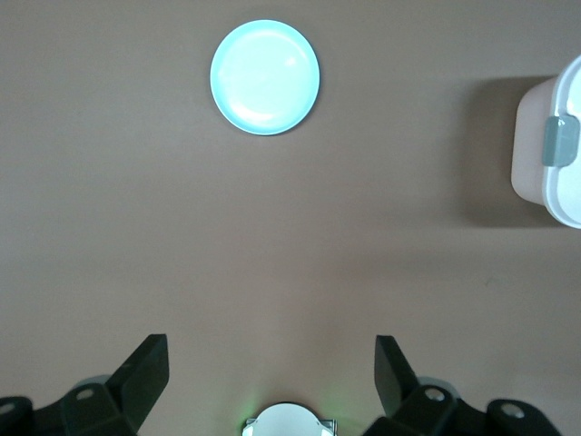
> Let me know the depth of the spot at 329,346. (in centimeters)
69.5 cm
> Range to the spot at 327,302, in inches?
26.7 in
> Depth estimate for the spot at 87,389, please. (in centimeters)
10.4 cm
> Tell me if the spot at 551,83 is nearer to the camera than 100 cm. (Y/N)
Y
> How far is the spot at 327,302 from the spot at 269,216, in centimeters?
19.9 cm
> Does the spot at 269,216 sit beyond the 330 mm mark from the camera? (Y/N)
Y
